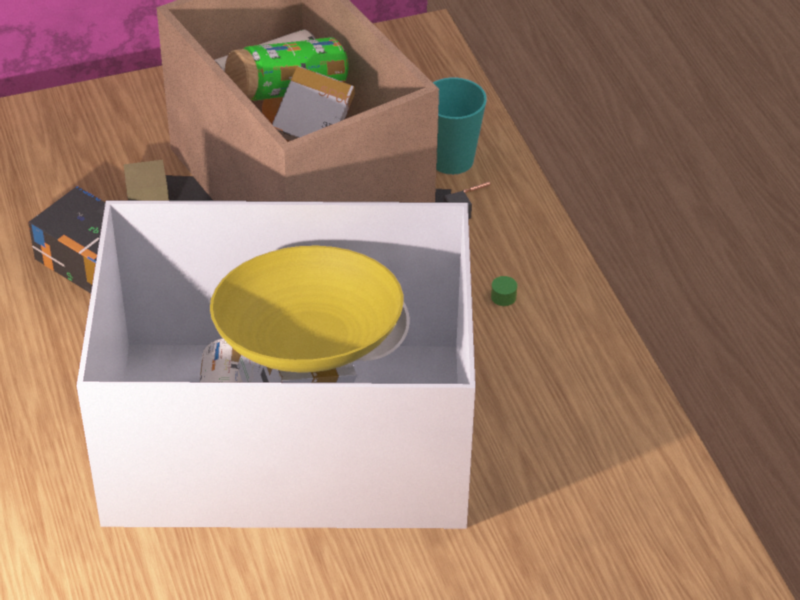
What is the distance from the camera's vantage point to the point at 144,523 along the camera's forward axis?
1.937 m

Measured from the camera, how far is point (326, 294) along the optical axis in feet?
6.456

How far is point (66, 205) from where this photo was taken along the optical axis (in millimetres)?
2188

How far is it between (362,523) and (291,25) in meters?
0.696

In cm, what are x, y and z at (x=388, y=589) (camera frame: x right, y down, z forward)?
(-1.2, 29.3, 188.9)

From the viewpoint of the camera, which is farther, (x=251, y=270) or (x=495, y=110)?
(x=495, y=110)

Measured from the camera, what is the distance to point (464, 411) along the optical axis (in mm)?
1812

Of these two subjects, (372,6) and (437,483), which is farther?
(372,6)

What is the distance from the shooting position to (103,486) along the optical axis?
1.893 m

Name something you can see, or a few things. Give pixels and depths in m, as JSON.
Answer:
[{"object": "block", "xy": [146, 181], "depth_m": 2.240}, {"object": "bowl", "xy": [306, 307], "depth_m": 1.959}]

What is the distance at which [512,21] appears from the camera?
3856 millimetres

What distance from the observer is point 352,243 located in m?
2.004

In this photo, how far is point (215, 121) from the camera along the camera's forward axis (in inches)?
85.57

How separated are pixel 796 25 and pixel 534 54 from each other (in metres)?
0.556

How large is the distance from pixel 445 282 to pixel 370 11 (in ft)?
2.417

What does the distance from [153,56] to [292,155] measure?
62.9 cm

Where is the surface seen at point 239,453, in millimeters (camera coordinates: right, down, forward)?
(-159, 153, 1856)
